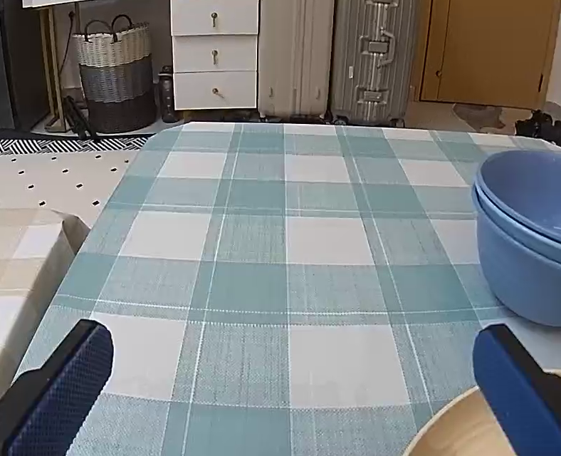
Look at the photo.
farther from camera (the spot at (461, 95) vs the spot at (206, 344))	the spot at (461, 95)
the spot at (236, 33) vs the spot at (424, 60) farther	the spot at (424, 60)
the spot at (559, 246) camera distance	0.25 m
